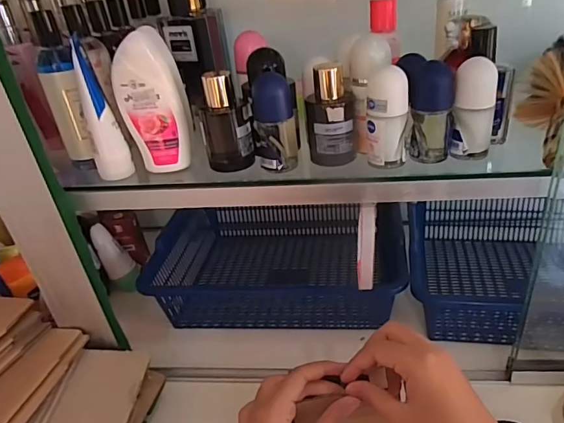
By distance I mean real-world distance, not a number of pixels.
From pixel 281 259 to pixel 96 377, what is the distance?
33.4cm

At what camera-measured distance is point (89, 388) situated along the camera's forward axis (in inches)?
18.14

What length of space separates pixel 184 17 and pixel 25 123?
25.2cm

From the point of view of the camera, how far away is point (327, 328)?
58.1 cm

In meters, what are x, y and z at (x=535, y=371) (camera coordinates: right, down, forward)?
(0.280, 0.176, 0.465)

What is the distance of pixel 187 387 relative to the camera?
0.513 meters

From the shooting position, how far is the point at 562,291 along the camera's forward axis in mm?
581

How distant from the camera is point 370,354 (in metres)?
0.356

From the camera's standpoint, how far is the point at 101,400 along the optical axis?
45.1 cm

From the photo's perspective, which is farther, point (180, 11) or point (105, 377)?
point (180, 11)

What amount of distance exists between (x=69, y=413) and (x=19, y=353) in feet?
0.273

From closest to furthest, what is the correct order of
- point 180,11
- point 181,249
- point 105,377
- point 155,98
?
point 155,98 < point 105,377 < point 180,11 < point 181,249

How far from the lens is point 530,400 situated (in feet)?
1.474

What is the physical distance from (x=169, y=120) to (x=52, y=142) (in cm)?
17.4

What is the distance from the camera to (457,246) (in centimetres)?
69.1

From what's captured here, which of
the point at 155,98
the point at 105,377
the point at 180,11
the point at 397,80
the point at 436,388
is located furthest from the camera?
the point at 180,11

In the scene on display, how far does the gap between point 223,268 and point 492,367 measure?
1.366 ft

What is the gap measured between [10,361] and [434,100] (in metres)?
0.475

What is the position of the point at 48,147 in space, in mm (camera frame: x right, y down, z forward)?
(-253, -70, 510)

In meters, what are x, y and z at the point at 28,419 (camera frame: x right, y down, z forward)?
(-0.231, 0.191, 0.424)

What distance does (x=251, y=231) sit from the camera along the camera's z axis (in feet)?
2.581

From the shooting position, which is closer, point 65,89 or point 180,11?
point 65,89

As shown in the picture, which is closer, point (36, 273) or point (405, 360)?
point (405, 360)
